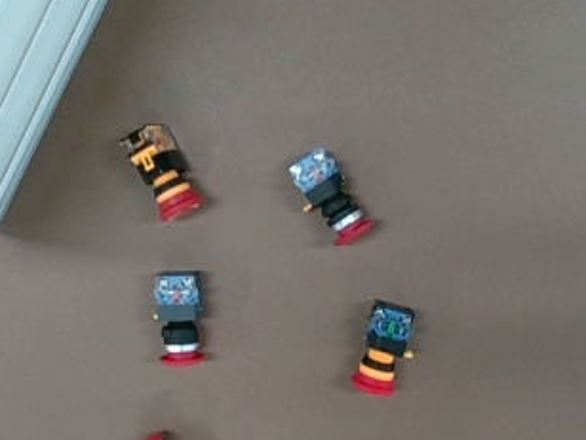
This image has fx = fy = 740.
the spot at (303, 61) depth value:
620 mm
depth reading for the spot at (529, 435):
644 mm
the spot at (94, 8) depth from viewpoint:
608 mm
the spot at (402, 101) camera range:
619 mm
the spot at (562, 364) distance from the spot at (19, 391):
483 mm
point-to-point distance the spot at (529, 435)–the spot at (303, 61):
383 mm
